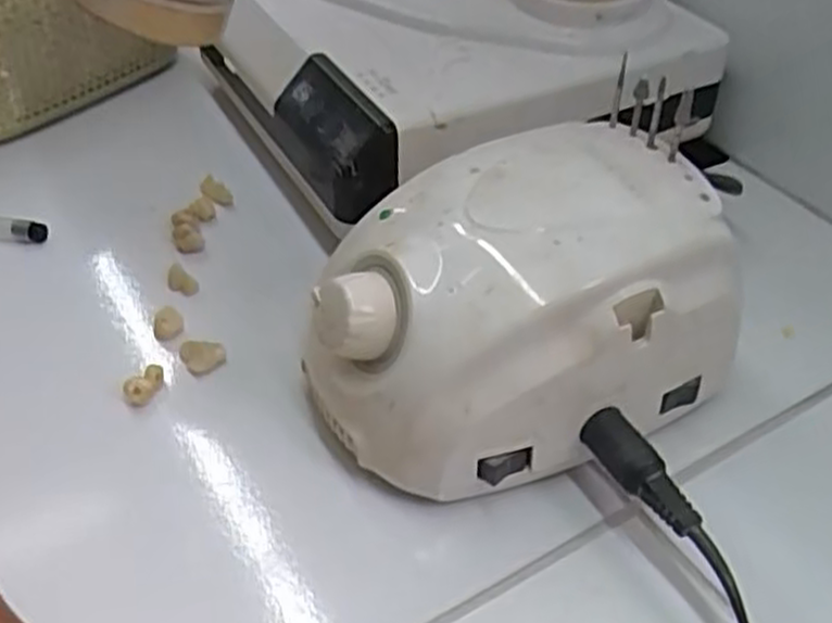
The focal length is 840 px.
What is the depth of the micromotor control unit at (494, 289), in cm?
29.5
